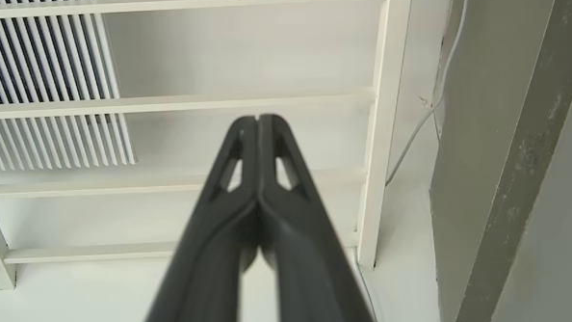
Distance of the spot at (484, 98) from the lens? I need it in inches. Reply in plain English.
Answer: It's 33.3 in away.
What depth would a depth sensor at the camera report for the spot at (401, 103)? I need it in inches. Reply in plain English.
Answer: Its depth is about 44.1 in.
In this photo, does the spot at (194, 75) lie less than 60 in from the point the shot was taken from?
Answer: Yes
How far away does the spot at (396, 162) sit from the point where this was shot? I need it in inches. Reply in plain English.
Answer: 45.2 in or so.
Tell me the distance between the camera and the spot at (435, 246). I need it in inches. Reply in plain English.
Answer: Looks like 45.2 in.
